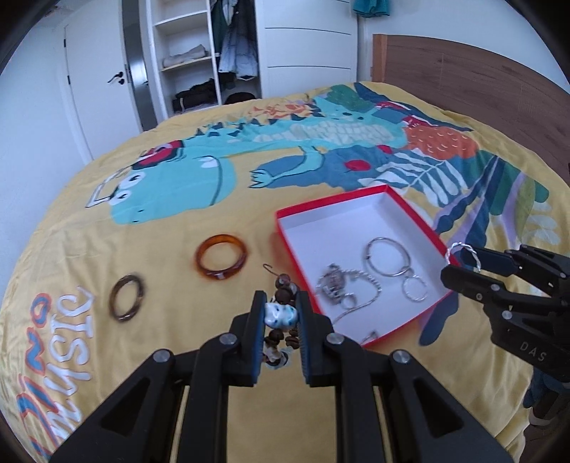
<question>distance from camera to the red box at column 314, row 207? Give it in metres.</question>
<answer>0.315 metres</answer>
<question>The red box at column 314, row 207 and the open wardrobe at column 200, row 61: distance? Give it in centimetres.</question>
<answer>145.8 centimetres</answer>
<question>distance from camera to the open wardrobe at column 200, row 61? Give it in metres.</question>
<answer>1.009 metres</answer>
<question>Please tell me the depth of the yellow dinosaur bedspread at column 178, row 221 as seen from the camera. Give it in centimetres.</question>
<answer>35.2 centimetres</answer>
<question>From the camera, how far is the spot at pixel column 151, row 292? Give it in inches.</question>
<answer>10.4 inches</answer>
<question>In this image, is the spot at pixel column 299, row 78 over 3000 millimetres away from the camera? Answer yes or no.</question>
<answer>no</answer>
